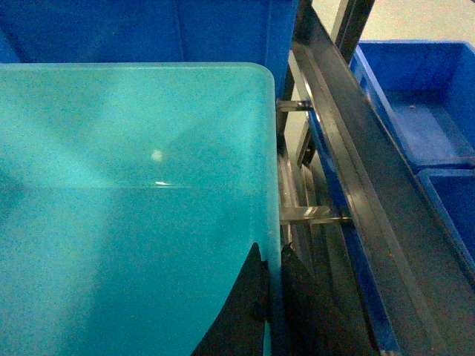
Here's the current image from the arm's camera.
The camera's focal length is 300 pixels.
[INFO] remaining stroke from fingertips to the bin located at (x=133, y=185): 12 cm.
[INFO] remaining stroke from fingertips to the sloping rail located at (x=349, y=185): 22 cm.
[INFO] the bin located at (x=133, y=185) sideways distance from gripper: Left 10 cm.
